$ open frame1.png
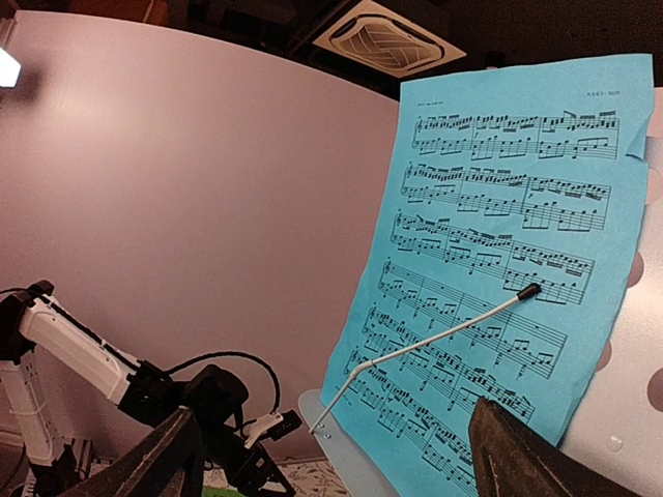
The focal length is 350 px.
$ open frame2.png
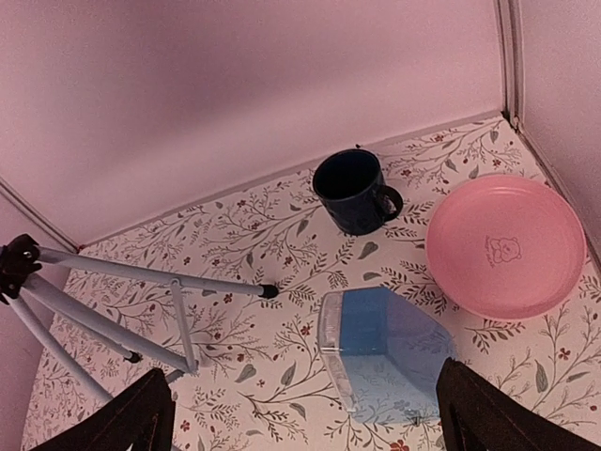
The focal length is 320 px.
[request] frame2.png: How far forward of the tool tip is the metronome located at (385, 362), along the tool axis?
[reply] Around 4.5 centimeters forward.
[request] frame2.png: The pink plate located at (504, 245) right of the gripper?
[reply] yes
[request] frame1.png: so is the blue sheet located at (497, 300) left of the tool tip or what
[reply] no
